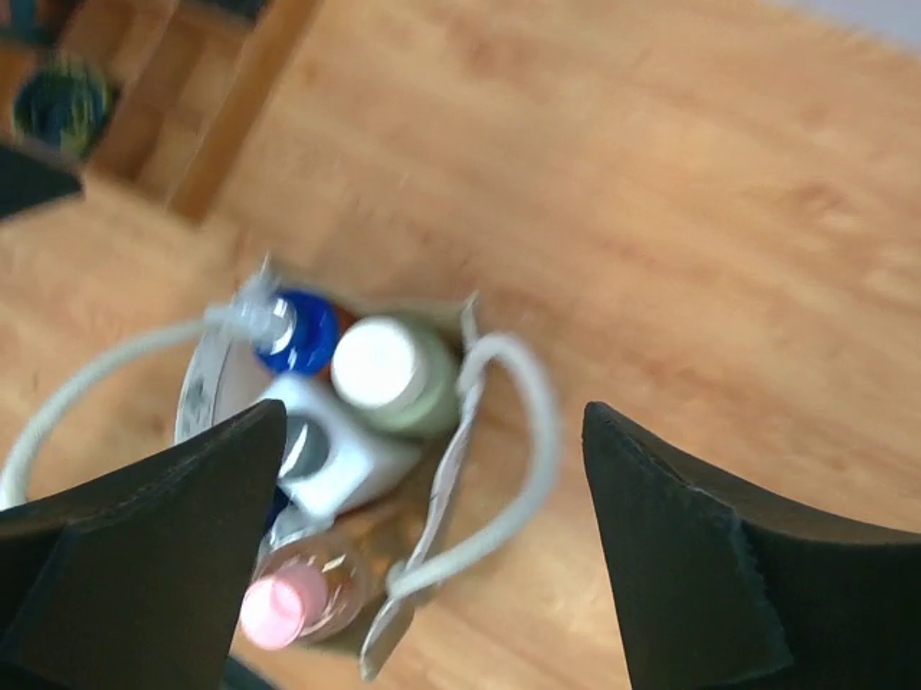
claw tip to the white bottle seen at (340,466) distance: 6 inches
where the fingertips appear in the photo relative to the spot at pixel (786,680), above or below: above
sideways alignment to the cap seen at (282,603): left 3 inches
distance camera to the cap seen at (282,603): 10 inches
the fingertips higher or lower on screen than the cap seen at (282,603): higher
